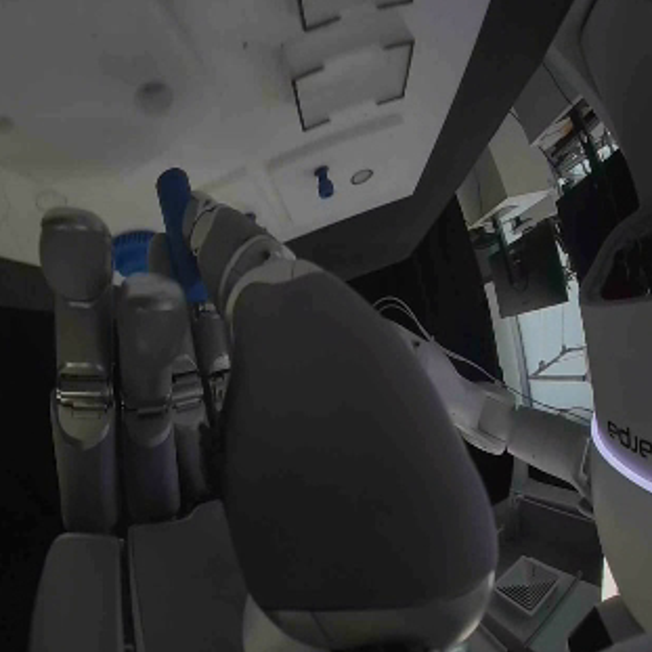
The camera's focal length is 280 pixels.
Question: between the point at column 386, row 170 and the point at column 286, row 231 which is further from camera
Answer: the point at column 286, row 231

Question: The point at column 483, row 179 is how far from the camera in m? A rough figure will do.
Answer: roughly 1.4 m

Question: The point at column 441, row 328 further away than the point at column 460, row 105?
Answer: yep

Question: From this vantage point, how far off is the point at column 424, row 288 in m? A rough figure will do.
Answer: roughly 1.4 m

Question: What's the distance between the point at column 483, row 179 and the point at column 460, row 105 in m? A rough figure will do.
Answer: roughly 1.5 m

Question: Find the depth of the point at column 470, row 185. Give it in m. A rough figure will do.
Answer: roughly 1.5 m

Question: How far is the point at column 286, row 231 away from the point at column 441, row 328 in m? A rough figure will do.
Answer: roughly 1.3 m

